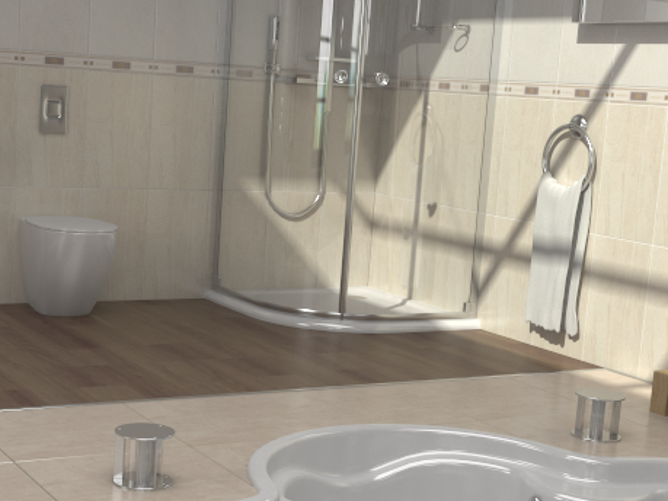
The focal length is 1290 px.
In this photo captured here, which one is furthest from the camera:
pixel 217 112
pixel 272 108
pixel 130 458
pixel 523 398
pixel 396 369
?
pixel 217 112

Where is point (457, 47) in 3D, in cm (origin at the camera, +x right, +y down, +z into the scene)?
(51, -84, 543)

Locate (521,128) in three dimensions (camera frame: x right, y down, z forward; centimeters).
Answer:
(78, -50, 543)

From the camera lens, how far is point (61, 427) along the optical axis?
3.61 meters

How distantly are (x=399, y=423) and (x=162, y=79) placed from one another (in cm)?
237

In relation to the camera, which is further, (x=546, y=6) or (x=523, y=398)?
(x=546, y=6)

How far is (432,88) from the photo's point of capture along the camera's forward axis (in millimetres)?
5393

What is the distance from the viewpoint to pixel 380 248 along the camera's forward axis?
17.7 feet

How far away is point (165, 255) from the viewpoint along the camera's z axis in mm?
5817

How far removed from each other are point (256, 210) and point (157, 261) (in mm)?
557

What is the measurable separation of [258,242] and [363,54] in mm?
931

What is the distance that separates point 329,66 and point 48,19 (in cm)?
120

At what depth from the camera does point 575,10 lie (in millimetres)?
5035

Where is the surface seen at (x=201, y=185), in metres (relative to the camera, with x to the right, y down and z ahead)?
(-0.60, -0.29, 5.86)

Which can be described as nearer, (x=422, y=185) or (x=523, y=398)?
(x=523, y=398)

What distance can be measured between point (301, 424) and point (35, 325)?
1631 mm

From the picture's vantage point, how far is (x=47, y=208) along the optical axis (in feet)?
18.0

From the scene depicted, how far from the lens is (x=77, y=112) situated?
5.51 meters

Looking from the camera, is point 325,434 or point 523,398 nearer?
point 325,434

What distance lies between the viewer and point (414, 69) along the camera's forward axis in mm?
5334

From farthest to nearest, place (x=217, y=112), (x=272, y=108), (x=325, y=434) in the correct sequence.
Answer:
(x=217, y=112)
(x=272, y=108)
(x=325, y=434)

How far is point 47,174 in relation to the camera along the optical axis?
5.47m

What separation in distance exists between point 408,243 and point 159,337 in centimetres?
115
